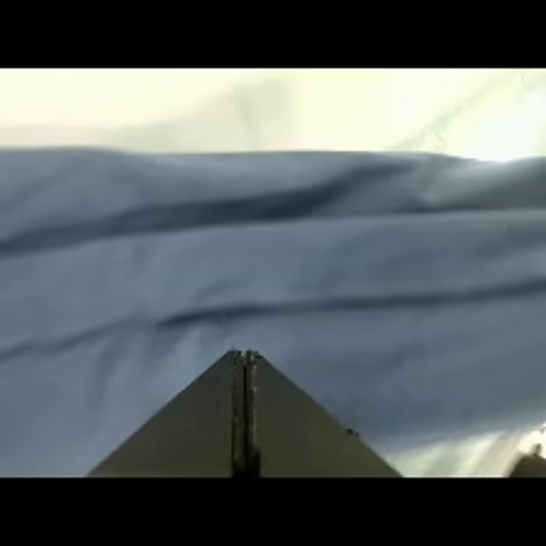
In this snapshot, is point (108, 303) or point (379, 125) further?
point (379, 125)

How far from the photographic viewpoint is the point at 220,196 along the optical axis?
0.954 ft

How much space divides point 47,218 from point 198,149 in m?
0.081

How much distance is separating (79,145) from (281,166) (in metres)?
0.115

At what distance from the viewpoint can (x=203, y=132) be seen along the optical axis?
28.0cm

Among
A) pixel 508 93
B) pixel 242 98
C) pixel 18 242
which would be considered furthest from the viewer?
pixel 508 93

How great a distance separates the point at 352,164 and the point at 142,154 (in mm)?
142

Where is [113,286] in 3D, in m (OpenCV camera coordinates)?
(-0.062, 0.002, 0.258)

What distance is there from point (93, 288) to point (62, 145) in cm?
6.1

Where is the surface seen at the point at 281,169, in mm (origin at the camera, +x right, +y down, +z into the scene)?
(15, -61, 315)

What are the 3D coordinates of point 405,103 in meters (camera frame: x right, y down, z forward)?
(0.099, -0.117, 0.383)

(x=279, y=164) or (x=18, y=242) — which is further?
(x=279, y=164)

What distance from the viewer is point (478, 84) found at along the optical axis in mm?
441

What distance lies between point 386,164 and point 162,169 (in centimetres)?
16.4

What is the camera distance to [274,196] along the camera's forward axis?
1.031 ft

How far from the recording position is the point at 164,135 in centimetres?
26.6

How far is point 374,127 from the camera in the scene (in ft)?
1.194

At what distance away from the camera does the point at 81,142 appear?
0.240 m

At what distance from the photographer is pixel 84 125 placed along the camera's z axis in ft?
0.789

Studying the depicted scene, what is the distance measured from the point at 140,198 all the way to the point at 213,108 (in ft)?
0.197

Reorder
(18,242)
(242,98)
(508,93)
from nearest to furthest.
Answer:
(18,242) → (242,98) → (508,93)

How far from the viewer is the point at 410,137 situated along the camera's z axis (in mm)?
390
